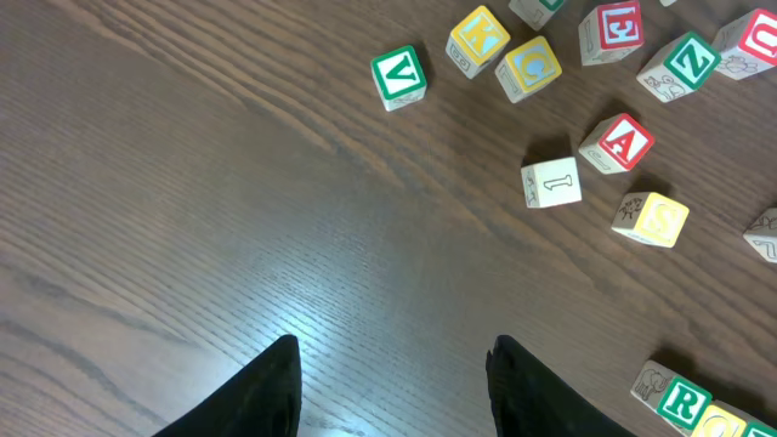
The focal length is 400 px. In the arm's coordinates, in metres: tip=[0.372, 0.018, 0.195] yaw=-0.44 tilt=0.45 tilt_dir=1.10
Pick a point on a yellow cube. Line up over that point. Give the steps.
Yellow cube: at (721, 419)
Going straight down, the gripper lands at: (386, 261)
Gap right in the picture ~ 0.231 m
Gap up in the picture ~ -0.103 m
Picture right, in the arm's axes = (cos(yaw), sin(yaw)) = (cos(-0.44), sin(-0.44)) = (0.905, -0.426)
Picture up, in the arm's axes = (-sin(yaw), cos(yaw)) = (0.426, 0.905)
Move = gap right * picture right + gap up * picture up = 0.231 * (0.905, -0.426) + (-0.103) * (0.426, 0.905) = (0.165, -0.192) m
Goal = tip + move = (0.372, 0.018) + (0.165, -0.192) = (0.537, -0.174) m
Length of the move = sqrt(0.165**2 + (-0.192)**2) = 0.253 m
Lined up to begin with (within 0.02 m)? 0.253 >= 0.02, so no
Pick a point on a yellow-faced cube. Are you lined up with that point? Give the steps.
Yellow-faced cube: at (651, 216)
Going straight down, the gripper lands at: (386, 261)
Gap right in the picture ~ 0.180 m
Gap up in the picture ~ 0.036 m
Picture right, in the arm's axes = (cos(yaw), sin(yaw)) = (cos(-0.44), sin(-0.44)) = (0.905, -0.426)
Picture up, in the arm's axes = (-sin(yaw), cos(yaw)) = (0.426, 0.905)
Move = gap right * picture right + gap up * picture up = 0.180 * (0.905, -0.426) + 0.036 * (0.426, 0.905) = (0.178, -0.044) m
Goal = tip + move = (0.372, 0.018) + (0.178, -0.044) = (0.550, -0.026) m
Length of the move = sqrt(0.178**2 + (-0.044)**2) = 0.183 m
Lined up (within 0.02 m)? 0.183 >= 0.02, so no
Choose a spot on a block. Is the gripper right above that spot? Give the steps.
Block: at (478, 38)
Going straight down, the gripper lands at: (386, 261)
Gap right in the picture ~ 0.061 m
Gap up in the picture ~ 0.155 m
Picture right, in the arm's axes = (cos(yaw), sin(yaw)) = (cos(-0.44), sin(-0.44)) = (0.905, -0.426)
Picture up, in the arm's axes = (-sin(yaw), cos(yaw)) = (0.426, 0.905)
Move = gap right * picture right + gap up * picture up = 0.061 * (0.905, -0.426) + 0.155 * (0.426, 0.905) = (0.121, 0.114) m
Goal = tip + move = (0.372, 0.018) + (0.121, 0.114) = (0.493, 0.132) m
Length of the move = sqrt(0.121**2 + 0.114**2) = 0.166 m
Lined up (within 0.02 m)? 0.166 >= 0.02, so no
